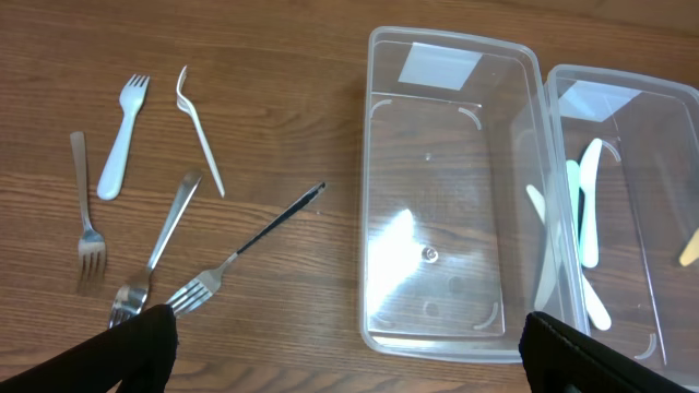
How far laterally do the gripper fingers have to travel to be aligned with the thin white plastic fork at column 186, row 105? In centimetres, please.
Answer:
19.1 to the left
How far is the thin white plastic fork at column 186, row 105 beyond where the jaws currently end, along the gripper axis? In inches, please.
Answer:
13.5
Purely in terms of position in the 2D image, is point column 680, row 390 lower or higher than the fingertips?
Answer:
lower
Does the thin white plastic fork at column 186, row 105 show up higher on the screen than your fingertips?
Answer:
yes
